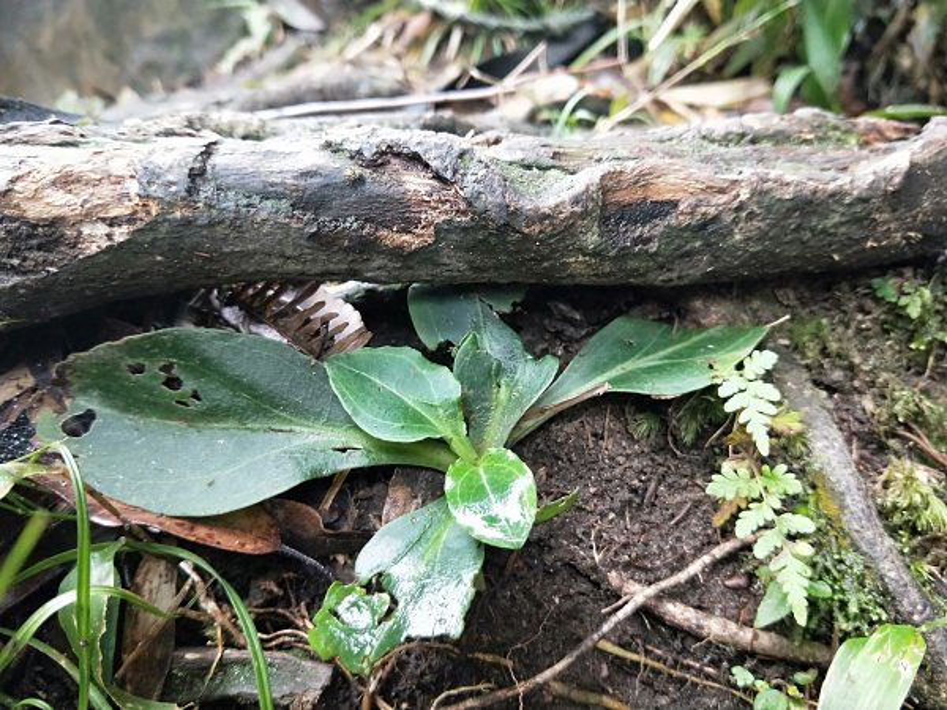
| estimated depth of the small seedling near x=363, y=420 | 10.5 inches. |
| est. distance the small seedling near x=363, y=420 to the broad green leaf near x=213, y=423 | 1.6 inches. |
| spatial distance the exposed root near x=728, y=630 to the spot at x=911, y=434 | 3.3 inches. |
| depth of the broad green leaf near x=213, y=423 | 10.7 inches. |
